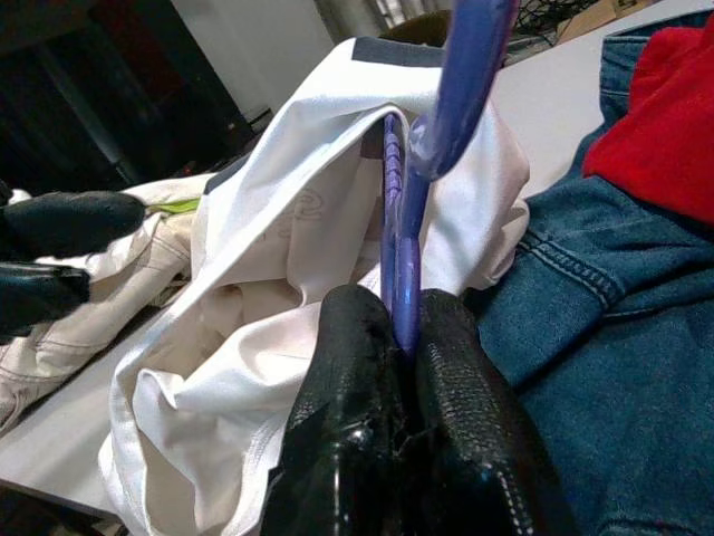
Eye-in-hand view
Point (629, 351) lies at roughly 8 inches from the camera.
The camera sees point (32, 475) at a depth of 16 inches.
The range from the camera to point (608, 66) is 13 inches.
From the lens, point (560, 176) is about 14 inches away.
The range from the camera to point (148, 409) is 8 inches.
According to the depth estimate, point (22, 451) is 18 inches from the camera.
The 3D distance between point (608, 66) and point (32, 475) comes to 23 inches.
